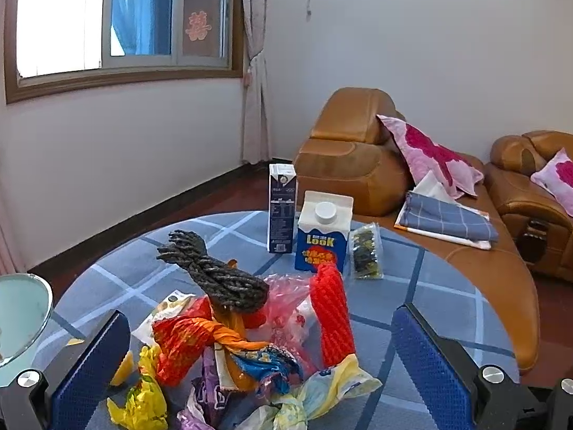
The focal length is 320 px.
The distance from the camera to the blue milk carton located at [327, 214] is forty-three centimetres.
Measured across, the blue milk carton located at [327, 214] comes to seven centimetres.
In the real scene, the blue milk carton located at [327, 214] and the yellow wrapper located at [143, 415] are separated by thirty-three centimetres, point to point.
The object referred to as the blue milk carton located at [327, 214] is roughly ten centimetres long.
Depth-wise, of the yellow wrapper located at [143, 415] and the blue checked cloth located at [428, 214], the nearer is the yellow wrapper.
